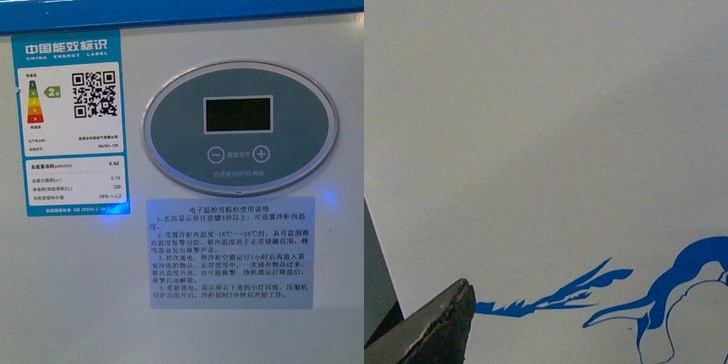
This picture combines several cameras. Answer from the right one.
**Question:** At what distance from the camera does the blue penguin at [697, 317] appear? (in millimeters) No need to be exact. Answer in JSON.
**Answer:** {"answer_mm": 229}

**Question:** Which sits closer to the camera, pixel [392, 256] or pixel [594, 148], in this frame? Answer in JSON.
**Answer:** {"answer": "pixel [594, 148]"}

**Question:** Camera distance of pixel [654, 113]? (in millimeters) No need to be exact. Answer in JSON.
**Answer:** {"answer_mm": 191}

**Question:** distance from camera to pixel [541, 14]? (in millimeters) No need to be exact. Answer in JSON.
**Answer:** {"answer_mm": 185}

